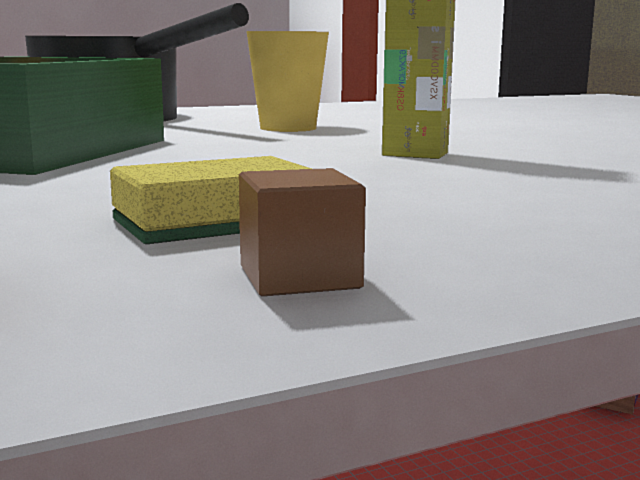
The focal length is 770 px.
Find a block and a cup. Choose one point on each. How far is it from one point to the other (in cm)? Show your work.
Block: at (302, 230), depth ≈ 28.0 cm
Cup: at (288, 77), depth ≈ 77.4 cm
Gap across the image ≈ 16.2 cm
Depth gap = 77.4 - 28.0 = 49.4 cm
Total distance = sqrt(gap across the image^2 + depth gap^2) = sqrt(16.2^2 + 49.4^2) = 52.0 cm
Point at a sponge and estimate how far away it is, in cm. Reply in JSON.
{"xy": [184, 197], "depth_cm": 35.6}
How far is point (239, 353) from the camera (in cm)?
23.2
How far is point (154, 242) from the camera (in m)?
0.35
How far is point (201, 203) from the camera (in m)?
0.36
